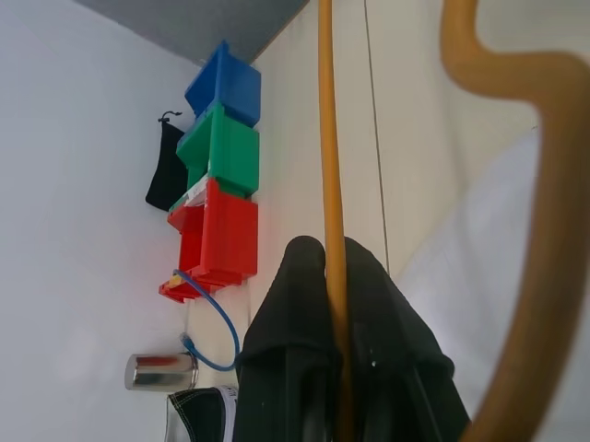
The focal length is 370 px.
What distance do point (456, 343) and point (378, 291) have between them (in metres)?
0.180

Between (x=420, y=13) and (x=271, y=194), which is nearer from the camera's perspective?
(x=420, y=13)

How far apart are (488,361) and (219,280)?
32.3cm

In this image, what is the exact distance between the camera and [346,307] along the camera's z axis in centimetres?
6.7

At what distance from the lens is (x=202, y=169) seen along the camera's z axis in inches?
25.46

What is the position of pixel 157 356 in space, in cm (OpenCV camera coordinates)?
(-20.3, 19.8, 53.1)

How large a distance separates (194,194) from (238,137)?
109 mm

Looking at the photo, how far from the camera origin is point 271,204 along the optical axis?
0.491 meters

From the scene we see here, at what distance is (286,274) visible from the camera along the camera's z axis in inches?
2.79

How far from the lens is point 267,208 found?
0.496 meters

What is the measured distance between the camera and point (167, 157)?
0.647 m

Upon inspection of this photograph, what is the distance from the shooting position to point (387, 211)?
320 millimetres

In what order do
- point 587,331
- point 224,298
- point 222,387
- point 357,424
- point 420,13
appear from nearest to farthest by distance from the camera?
point 357,424
point 587,331
point 420,13
point 222,387
point 224,298

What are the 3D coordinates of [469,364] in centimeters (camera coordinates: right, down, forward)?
(10.2, 8.2, 20.9)

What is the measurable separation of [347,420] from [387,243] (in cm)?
25.9

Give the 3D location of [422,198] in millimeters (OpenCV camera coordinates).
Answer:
(103, -20, 292)

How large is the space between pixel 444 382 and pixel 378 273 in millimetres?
22

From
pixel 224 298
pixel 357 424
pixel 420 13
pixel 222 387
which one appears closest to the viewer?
pixel 357 424

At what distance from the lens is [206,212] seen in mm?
449

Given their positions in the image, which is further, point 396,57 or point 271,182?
point 271,182

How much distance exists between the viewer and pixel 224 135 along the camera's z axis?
514 millimetres

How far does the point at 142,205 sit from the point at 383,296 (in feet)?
2.031

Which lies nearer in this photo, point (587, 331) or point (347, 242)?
point (347, 242)
